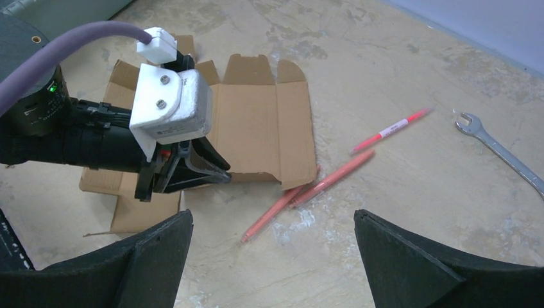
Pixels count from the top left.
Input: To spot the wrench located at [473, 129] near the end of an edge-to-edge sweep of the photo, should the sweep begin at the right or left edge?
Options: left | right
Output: left
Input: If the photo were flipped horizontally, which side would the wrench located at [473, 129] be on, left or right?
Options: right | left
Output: left
